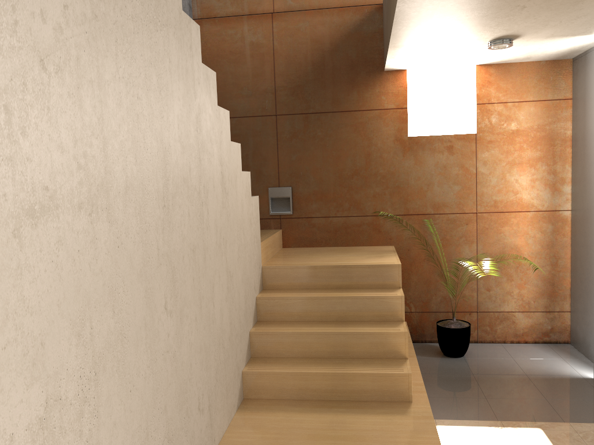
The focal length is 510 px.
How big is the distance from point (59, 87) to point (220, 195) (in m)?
1.53

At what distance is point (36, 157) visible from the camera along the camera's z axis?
127cm

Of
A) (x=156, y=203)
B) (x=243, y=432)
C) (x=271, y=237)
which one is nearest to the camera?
(x=156, y=203)

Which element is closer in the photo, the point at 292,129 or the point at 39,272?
the point at 39,272

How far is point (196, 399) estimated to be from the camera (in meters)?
2.39

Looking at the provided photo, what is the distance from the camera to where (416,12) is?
3.01m

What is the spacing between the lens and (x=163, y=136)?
2.07m

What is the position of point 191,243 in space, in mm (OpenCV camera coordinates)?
(-487, 95, 2369)

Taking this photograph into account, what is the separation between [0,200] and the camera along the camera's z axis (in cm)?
114

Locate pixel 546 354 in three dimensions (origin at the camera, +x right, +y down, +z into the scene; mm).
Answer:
(2140, 1134, 4419)

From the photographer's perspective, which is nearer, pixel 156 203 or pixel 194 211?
pixel 156 203

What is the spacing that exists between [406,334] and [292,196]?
1963 mm

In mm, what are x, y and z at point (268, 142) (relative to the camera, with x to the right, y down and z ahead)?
(-265, -758, 4852)

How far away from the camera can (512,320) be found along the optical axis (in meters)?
4.71

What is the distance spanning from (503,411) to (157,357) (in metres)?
2.49

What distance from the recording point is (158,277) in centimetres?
199

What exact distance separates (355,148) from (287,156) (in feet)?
2.09

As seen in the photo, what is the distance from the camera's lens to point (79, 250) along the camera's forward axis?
1.45 metres

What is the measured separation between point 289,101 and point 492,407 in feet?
10.0

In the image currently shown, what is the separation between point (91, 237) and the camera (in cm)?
151

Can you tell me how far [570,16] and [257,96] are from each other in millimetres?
2637

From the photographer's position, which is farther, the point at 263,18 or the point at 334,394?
the point at 263,18

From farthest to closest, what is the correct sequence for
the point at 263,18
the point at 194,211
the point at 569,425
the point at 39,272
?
the point at 263,18, the point at 569,425, the point at 194,211, the point at 39,272
